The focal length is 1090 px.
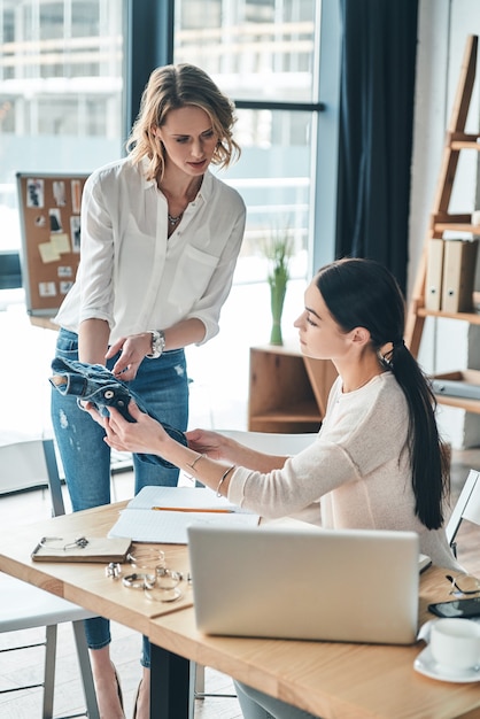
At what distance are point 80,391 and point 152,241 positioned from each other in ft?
1.99

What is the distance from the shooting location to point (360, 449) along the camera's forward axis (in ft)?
6.40

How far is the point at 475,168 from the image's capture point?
5.33 meters

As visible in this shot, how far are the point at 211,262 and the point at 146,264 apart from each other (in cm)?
17

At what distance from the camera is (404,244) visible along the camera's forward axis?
18.5ft

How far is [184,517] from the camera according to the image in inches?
82.7

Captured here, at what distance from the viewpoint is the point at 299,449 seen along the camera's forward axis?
2730 mm

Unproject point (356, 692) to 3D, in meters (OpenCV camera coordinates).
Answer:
(0.15, 0.43, 1.42)

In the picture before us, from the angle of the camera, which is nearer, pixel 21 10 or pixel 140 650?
pixel 140 650

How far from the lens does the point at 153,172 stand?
2.56 m

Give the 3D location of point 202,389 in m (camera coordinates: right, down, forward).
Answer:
(-0.18, 0.15, 5.34)

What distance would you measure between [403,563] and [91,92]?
3.56 meters

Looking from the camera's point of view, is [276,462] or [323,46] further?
[323,46]

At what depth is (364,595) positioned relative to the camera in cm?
152

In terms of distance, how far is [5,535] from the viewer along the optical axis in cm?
204

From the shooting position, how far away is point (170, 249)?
265 cm

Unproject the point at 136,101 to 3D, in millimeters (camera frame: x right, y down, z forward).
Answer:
(-447, -1110, 4688)

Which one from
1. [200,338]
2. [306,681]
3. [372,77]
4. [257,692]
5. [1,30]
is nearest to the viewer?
[306,681]

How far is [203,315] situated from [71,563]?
962mm

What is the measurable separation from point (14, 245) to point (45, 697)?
230 centimetres

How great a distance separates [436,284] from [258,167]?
112 centimetres

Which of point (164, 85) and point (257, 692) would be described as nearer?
point (257, 692)

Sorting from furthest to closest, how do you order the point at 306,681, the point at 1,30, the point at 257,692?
the point at 1,30 → the point at 257,692 → the point at 306,681
